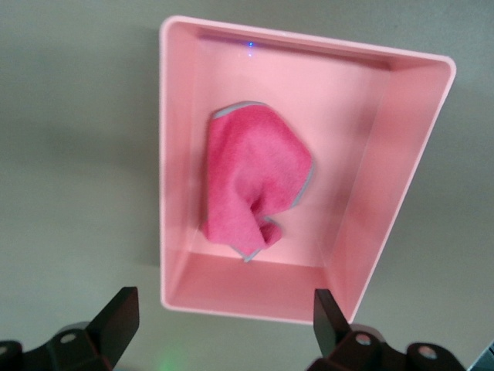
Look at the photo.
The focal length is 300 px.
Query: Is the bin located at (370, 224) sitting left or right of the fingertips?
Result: right
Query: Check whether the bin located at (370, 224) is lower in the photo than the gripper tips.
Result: no
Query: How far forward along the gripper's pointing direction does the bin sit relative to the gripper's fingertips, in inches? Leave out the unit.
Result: 7.6
